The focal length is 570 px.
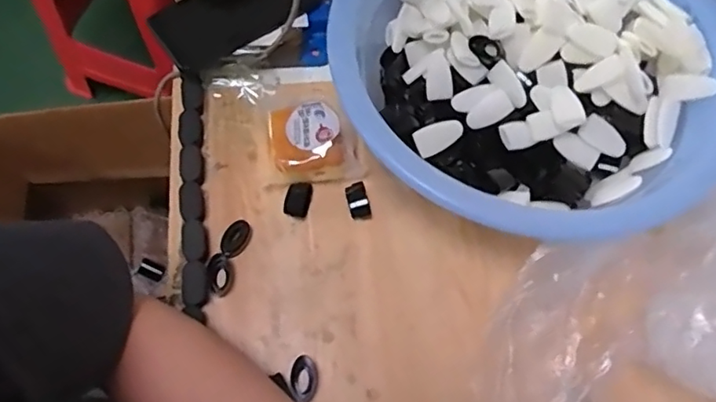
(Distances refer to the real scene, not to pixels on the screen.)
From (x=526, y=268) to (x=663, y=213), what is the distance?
104 mm

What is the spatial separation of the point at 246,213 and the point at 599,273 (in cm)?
30.8

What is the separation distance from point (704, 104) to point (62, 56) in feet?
4.166

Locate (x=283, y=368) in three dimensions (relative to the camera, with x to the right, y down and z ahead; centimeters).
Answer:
(-6.0, 13.5, 45.7)

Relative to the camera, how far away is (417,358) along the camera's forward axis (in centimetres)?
46.2

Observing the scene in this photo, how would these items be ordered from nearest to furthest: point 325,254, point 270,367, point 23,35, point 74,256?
point 74,256
point 270,367
point 325,254
point 23,35

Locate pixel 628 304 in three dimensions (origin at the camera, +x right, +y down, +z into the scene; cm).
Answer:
(21.5, 8.2, 45.1)

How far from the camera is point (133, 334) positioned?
15.58 inches

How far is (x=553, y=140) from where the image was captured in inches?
20.09

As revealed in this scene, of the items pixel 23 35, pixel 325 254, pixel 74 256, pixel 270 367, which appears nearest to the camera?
pixel 74 256

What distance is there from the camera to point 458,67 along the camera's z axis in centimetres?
53.6

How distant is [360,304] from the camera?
0.489 metres

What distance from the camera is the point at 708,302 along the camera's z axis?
430mm

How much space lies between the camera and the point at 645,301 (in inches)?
17.52

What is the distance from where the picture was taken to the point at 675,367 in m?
0.411

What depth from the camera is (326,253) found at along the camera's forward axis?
506 mm

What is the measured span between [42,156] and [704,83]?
38.27 inches

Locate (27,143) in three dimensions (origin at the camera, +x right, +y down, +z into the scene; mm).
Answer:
(-554, -97, 948)

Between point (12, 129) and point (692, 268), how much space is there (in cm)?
97.1

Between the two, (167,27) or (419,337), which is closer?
(419,337)

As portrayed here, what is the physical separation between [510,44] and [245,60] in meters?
0.257

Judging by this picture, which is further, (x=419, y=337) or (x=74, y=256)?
(x=419, y=337)

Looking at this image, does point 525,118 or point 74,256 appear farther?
point 525,118
